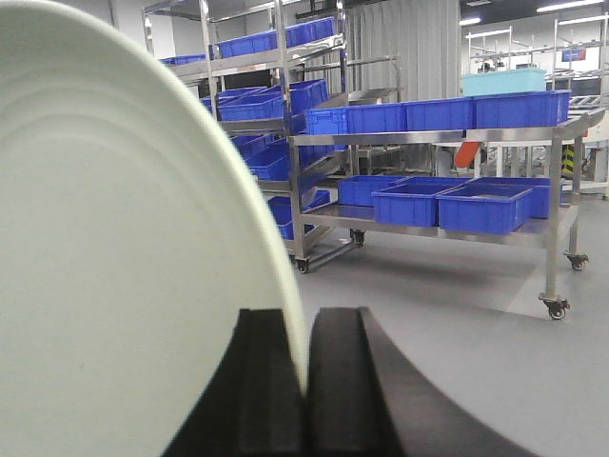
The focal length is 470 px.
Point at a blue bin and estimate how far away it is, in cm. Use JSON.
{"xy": [496, 209], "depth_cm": 216.3}
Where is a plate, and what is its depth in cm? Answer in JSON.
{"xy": [140, 238], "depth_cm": 15.6}
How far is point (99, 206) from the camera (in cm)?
16.3
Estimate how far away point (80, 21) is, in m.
0.143
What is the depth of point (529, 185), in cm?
251.8
